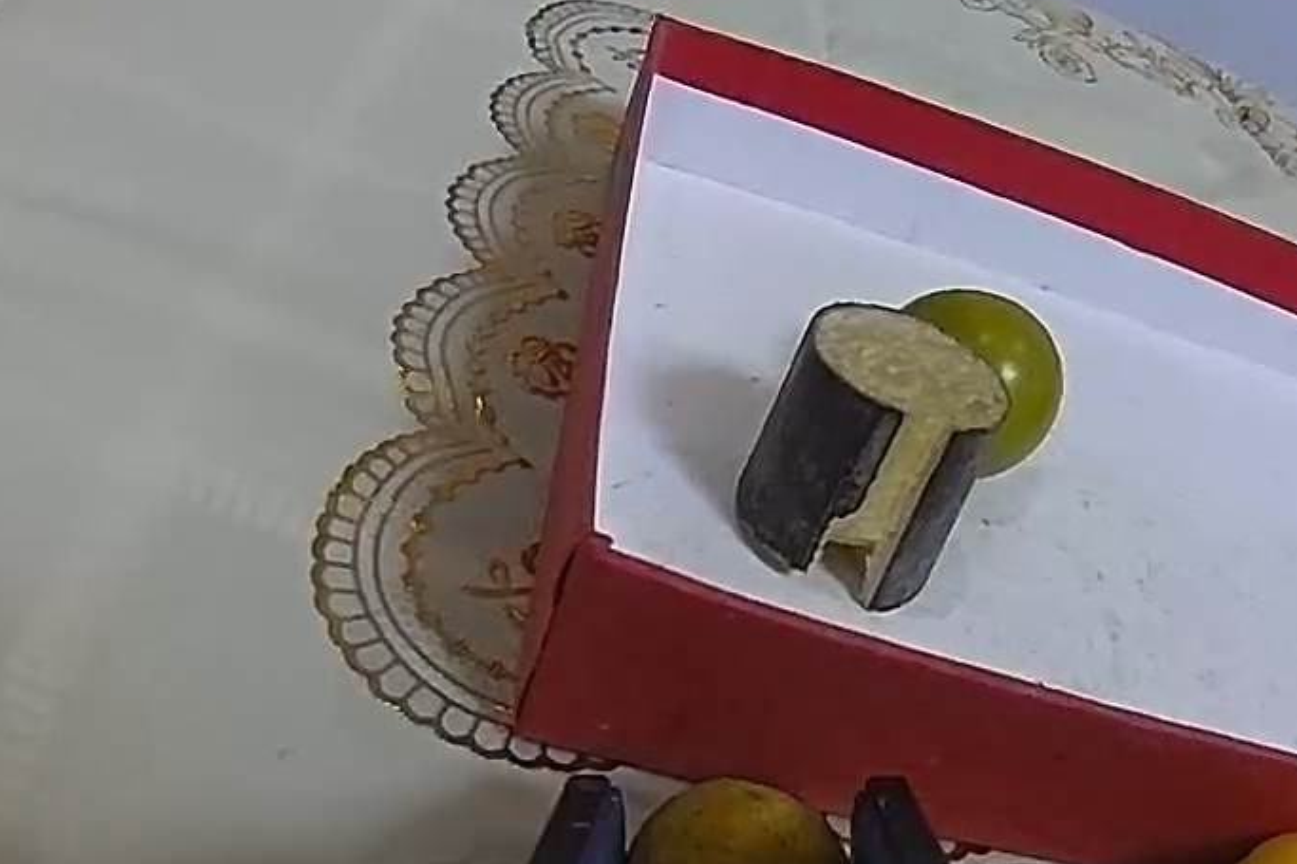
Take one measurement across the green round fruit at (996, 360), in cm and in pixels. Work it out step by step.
Actual span ≈ 3.1 cm
Edge pixels: (962, 289), (1037, 447)
Span in pixels = √((1037 − 962)² + (447 − 289)²) = 175 px
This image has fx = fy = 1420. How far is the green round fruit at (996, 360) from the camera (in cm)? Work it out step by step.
Distance = focal length × actual span / span in pixels = 1420 × 3.1 / 175 = 25.2 cm
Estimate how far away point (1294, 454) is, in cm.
32.3
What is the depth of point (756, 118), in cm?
31.7
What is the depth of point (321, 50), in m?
0.312
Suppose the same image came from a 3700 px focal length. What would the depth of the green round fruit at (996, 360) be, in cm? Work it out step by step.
Distance = focal length × actual span / span in pixels = 3700 × 3.1 / 175 = 65.5 cm
